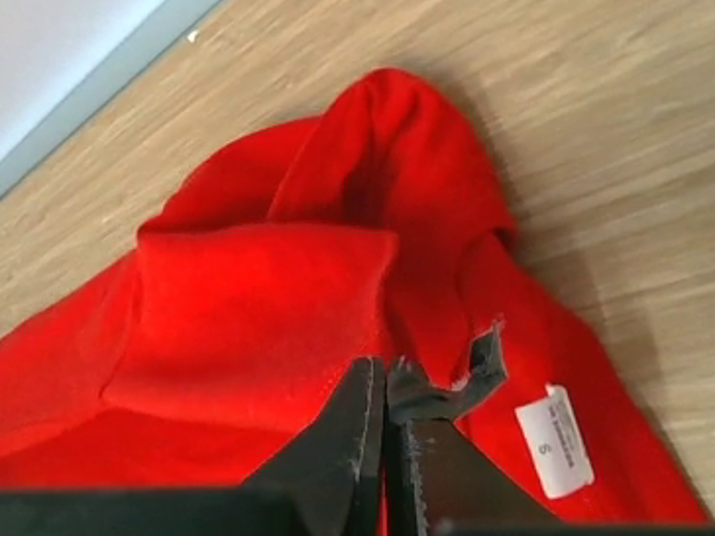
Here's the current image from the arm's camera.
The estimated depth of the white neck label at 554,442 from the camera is 19.8 centimetres.
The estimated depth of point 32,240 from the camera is 51.7 centimetres.
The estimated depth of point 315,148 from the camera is 27.0 centimetres.
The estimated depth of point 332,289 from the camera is 25.1 centimetres.
